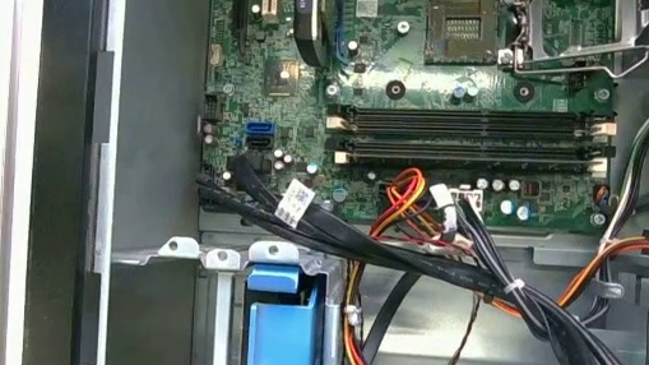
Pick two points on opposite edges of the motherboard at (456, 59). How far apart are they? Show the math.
Real size ≈ 23.8 cm
Edges: (209, 50), (617, 66)
Size in pixels = √((617 − 209)² + (66 − 50)²) = 408 px
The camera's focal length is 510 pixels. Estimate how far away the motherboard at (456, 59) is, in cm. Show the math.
Distance = focal length × real size / size in pixels = 510 × 23.8 / 408 = 29.8 cm
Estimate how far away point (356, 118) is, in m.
0.301
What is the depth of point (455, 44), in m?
0.303
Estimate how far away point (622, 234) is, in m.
0.292
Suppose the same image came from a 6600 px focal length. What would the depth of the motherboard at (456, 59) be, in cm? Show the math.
Distance = focal length × real size / size in pixels = 6600 × 23.8 / 408 = 385.0 cm
